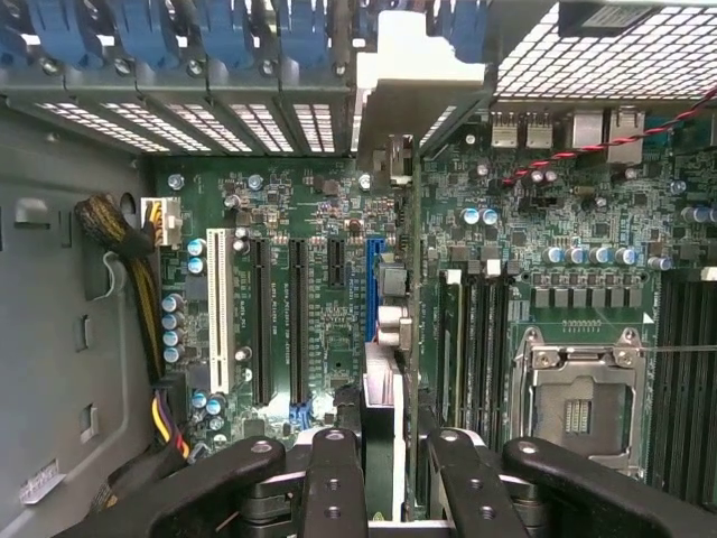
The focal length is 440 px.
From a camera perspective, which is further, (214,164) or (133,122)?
(214,164)

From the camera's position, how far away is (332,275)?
0.231 meters

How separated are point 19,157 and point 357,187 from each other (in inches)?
5.68

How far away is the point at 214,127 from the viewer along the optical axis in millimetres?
168

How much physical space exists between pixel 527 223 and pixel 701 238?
99 mm

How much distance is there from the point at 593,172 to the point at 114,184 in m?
0.243

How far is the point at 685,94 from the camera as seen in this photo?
0.623 ft

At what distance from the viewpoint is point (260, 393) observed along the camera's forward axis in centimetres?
24.0

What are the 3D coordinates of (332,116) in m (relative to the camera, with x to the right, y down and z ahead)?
(-0.009, -0.055, 0.154)

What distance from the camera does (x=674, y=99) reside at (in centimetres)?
19.7

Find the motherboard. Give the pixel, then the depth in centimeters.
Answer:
[291, 214], 23.5 centimeters

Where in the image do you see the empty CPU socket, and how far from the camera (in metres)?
[577,393], 0.245 metres

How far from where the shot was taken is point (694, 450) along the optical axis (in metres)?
0.250

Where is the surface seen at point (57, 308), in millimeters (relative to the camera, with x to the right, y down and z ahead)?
(-113, 13, 164)

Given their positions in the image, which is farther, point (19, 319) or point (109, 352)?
point (109, 352)

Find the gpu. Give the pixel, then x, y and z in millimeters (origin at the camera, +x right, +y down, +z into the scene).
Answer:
[410, 335], at (16, 18, 134)

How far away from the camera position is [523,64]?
158 mm

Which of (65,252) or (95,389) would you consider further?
(95,389)

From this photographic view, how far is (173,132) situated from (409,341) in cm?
12.9

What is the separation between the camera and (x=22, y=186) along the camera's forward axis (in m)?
0.146
